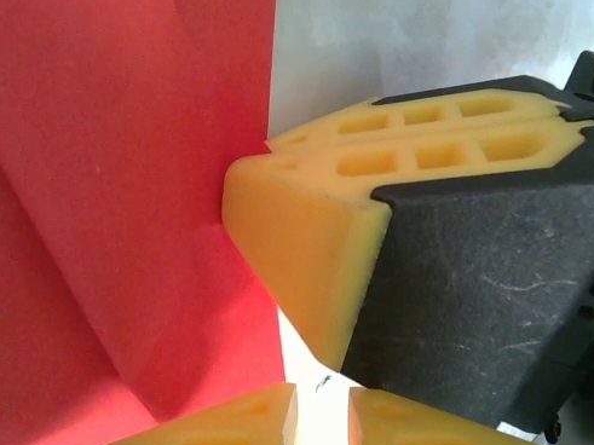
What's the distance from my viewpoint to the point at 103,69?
7.5 centimetres
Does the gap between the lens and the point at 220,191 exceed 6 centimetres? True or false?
true
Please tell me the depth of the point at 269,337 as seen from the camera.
12.3 centimetres
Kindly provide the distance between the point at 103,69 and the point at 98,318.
4.4 centimetres
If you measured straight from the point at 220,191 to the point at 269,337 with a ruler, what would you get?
4.4 centimetres
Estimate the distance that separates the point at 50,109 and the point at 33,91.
0.3 centimetres
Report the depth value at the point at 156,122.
8.4 centimetres
